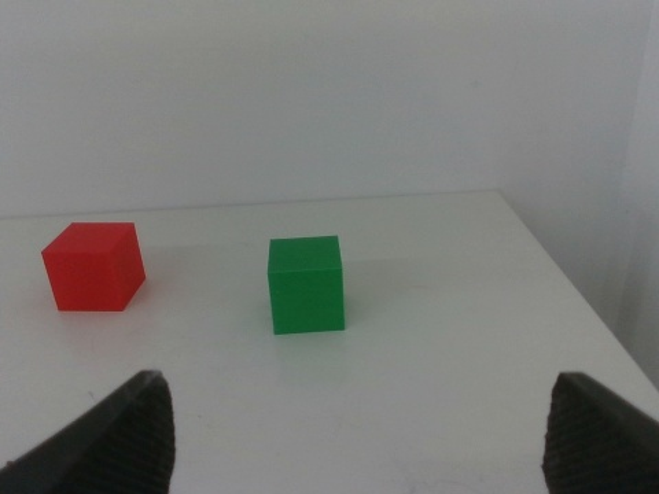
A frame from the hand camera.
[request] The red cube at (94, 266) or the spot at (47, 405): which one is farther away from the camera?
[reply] The red cube at (94, 266), it's more distant.
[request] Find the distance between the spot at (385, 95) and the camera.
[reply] 61.7 cm or so.
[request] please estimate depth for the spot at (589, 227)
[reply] Estimated at 70.5 cm.
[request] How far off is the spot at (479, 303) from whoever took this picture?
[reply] 47.0 cm or so.
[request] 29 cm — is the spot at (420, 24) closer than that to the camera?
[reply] No.
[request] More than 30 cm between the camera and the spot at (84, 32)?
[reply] Yes.
